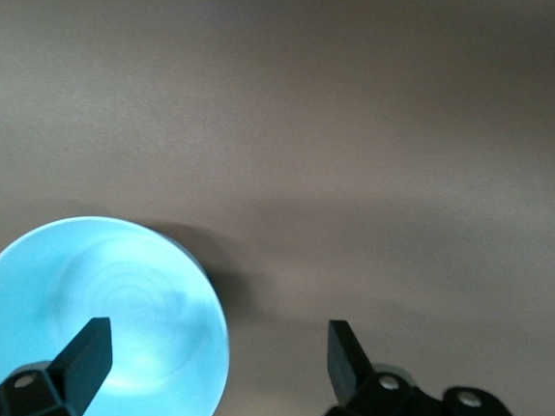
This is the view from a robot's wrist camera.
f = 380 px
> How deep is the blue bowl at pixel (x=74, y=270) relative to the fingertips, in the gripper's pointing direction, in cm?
Still 3.6 centimeters.
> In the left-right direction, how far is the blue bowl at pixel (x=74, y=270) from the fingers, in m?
About 0.080 meters to the left, I think.
